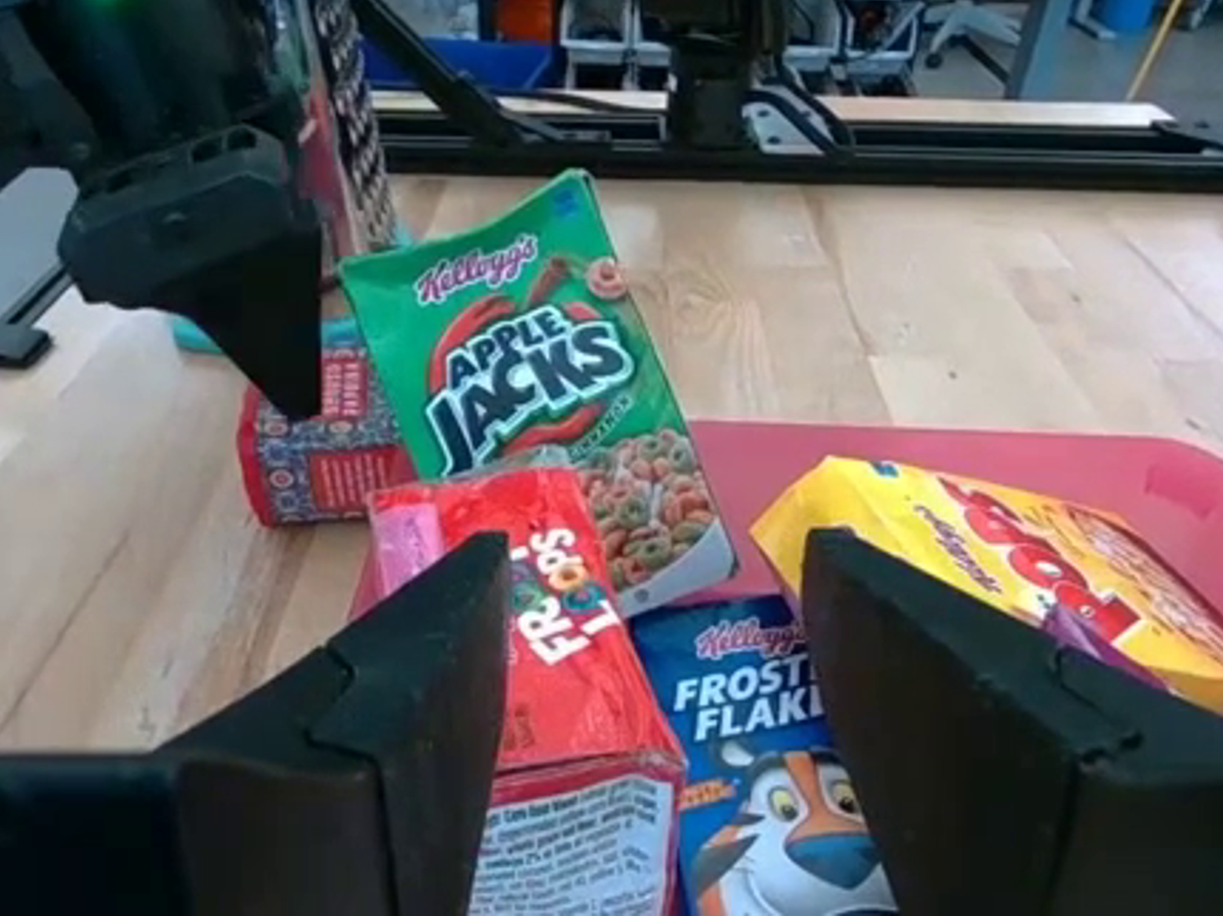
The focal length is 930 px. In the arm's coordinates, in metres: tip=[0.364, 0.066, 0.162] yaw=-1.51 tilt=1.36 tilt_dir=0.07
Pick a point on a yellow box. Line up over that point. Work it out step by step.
Yellow box: at (1016, 561)
Spot straight below the gripper: (637, 869)
Offset right in the picture ≈ 0.102 m
Offset up in the picture ≈ 0.092 m
Picture right, in the arm's axes = (cos(yaw), sin(yaw)) = (cos(-1.51), sin(-1.51)) = (0.061, -0.998)
Picture up, in the arm's axes = (-sin(yaw), cos(yaw)) = (0.998, 0.061)
Move = offset right × picture right + offset up × picture up = 0.102 × (0.061, -0.998) + 0.092 × (0.998, 0.061) = (0.098, -0.096) m
New position = tip + move = (0.364, 0.066) + (0.098, -0.096) = (0.462, -0.030) m
Distance to move = √(0.098² + (-0.096)²) = 0.137 m
Already lined up (within 0.02 m)? 0.137 ≥ 0.02, so no
